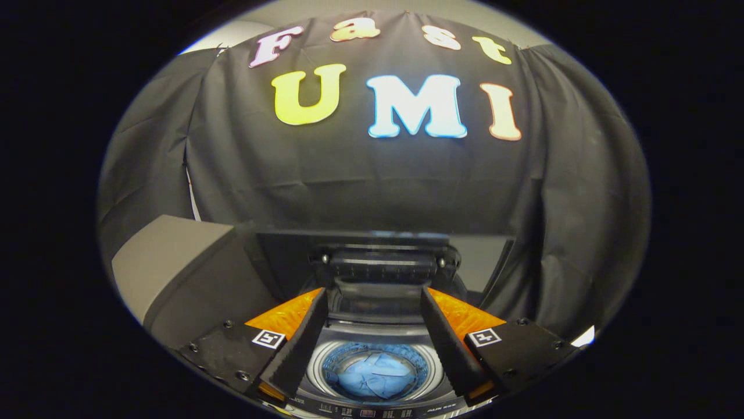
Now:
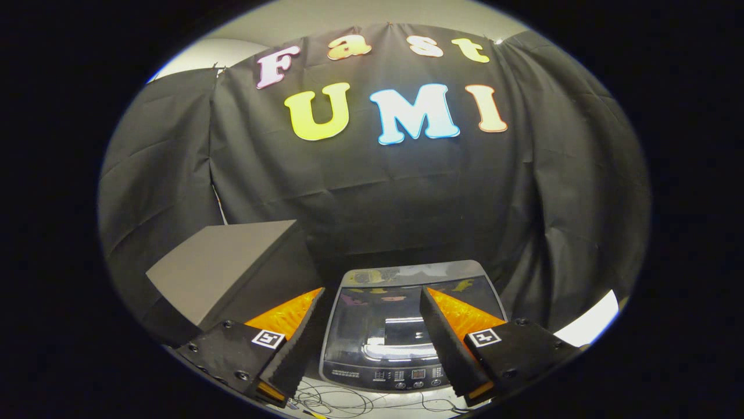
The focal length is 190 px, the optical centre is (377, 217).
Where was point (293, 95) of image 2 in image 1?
[283, 75]
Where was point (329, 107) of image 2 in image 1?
[319, 89]
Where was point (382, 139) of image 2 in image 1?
[373, 131]
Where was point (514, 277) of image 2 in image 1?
[499, 298]
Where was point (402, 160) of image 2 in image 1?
[394, 157]
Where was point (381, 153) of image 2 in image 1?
[370, 146]
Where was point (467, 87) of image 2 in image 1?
[482, 85]
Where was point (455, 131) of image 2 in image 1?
[462, 132]
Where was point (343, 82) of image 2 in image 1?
[340, 64]
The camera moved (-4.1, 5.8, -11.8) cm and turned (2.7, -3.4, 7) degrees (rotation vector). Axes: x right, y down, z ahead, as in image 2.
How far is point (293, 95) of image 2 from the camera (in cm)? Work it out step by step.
In image 1: (283, 75)
Lens distortion: too large to triangulate
Depth by eye ≈ 69.1 cm
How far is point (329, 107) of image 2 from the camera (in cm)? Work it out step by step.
In image 1: (319, 89)
Lens distortion: too large to triangulate
Depth by eye ≈ 73.9 cm
